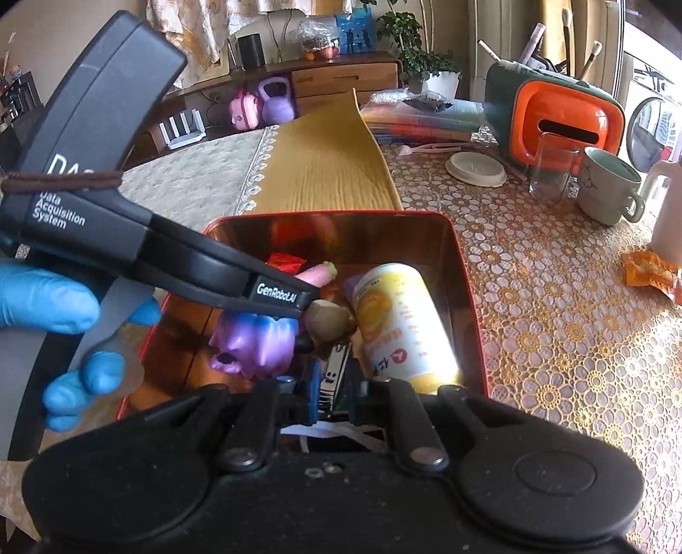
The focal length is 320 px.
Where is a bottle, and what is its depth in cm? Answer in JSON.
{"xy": [406, 341], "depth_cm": 14.3}
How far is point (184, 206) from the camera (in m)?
0.383
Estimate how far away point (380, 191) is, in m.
0.342
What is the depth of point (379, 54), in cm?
127.3
